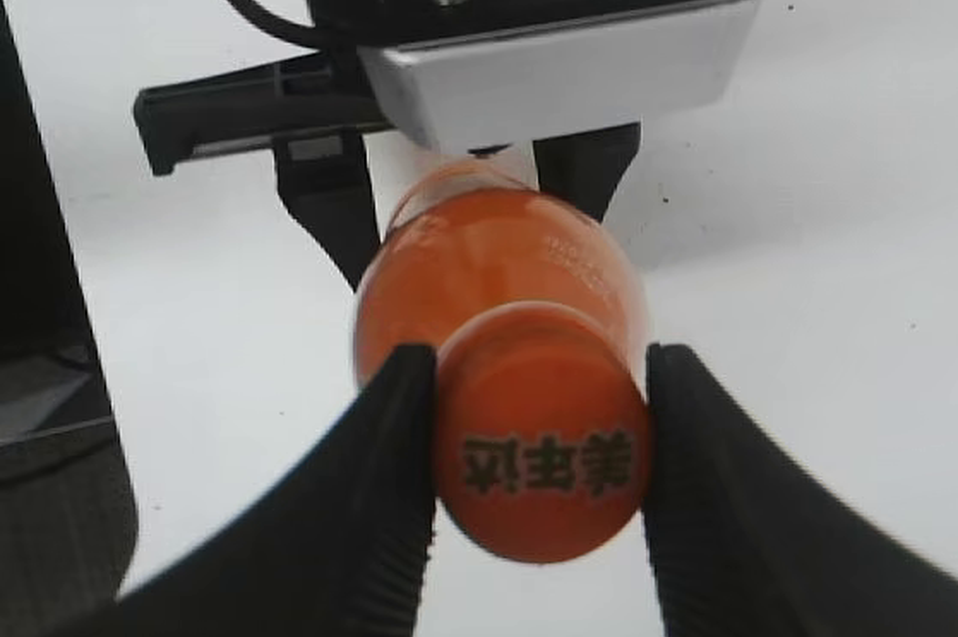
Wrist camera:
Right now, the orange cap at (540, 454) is 1 cm from the gripper tips.
